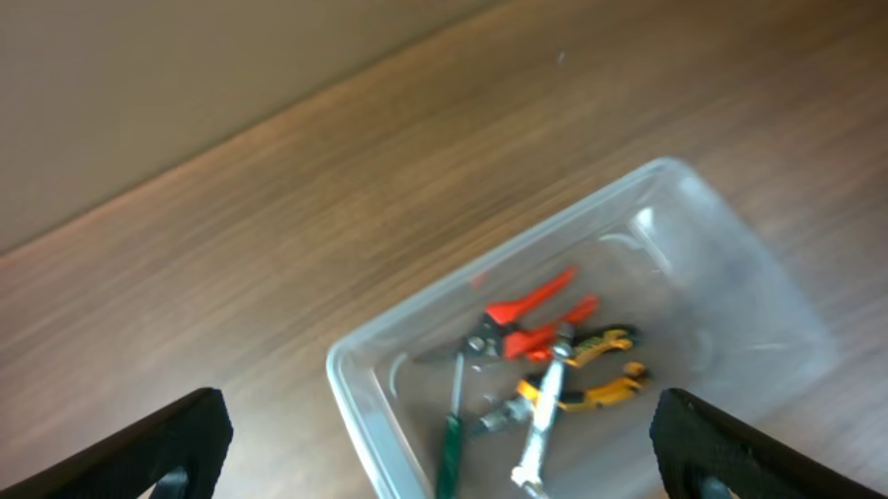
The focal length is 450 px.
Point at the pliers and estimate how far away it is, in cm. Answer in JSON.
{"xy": [497, 340], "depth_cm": 40.0}
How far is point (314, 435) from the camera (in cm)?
39.8
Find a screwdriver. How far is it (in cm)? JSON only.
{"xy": [451, 455], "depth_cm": 37.6}
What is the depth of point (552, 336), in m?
0.399
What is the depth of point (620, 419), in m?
0.387
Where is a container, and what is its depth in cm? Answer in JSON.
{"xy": [686, 277], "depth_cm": 41.9}
